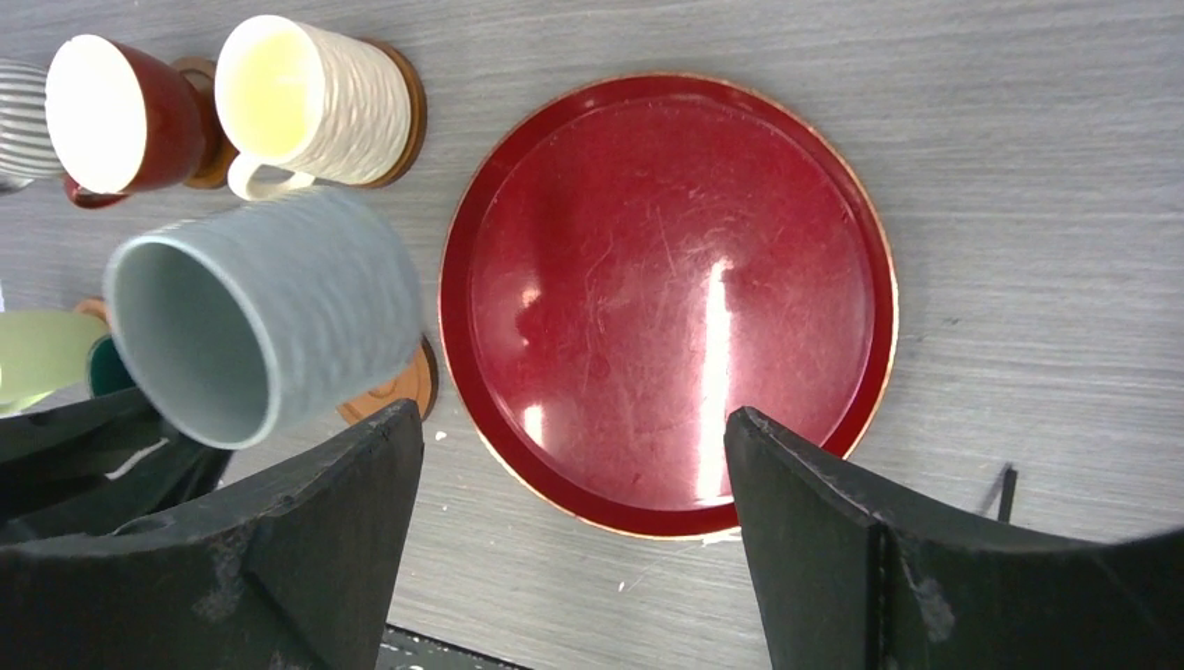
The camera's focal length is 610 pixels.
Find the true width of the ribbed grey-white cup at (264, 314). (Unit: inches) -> Approximately 5 inches
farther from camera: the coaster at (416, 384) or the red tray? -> The coaster
